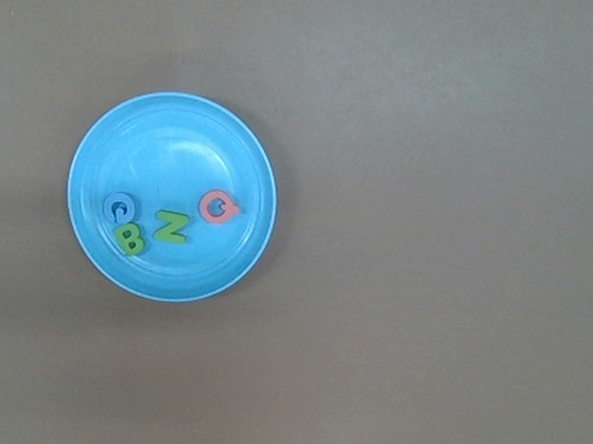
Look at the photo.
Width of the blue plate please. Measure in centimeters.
19.6 cm.
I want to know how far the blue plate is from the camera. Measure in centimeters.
54.6 cm.
